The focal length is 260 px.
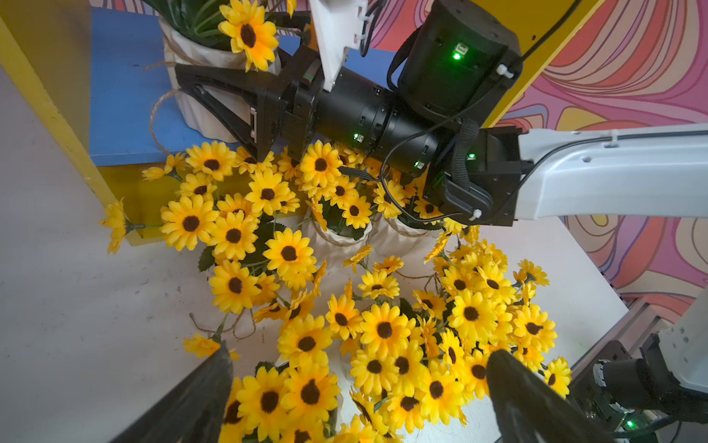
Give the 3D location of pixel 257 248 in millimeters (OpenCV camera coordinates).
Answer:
(-87, 23, 239)

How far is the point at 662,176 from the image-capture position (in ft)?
0.517

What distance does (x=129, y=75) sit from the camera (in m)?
0.247

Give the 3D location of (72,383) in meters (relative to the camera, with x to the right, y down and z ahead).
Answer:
(-0.255, 0.138, 0.242)

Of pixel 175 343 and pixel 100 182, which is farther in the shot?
pixel 175 343

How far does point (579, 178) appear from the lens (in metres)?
0.175

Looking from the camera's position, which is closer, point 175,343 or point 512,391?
point 512,391

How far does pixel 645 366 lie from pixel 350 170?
48.6cm

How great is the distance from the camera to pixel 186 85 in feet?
0.643

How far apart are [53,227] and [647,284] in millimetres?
1048

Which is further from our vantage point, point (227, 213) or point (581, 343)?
point (581, 343)

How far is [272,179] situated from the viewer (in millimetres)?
224

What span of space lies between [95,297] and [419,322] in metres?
0.334

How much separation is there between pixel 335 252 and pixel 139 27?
0.318 metres

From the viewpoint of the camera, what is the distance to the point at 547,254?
547 mm

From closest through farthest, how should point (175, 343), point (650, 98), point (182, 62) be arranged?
point (182, 62)
point (175, 343)
point (650, 98)

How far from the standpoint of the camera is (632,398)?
373 millimetres

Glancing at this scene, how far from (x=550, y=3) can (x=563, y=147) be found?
0.272 metres

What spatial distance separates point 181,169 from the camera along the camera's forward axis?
23.3cm

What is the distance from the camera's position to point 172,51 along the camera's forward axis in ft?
0.627

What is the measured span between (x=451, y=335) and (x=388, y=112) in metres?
0.183

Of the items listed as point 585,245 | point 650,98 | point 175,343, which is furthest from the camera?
point 585,245

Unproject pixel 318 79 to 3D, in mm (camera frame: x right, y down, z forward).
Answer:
(-25, -96, 186)
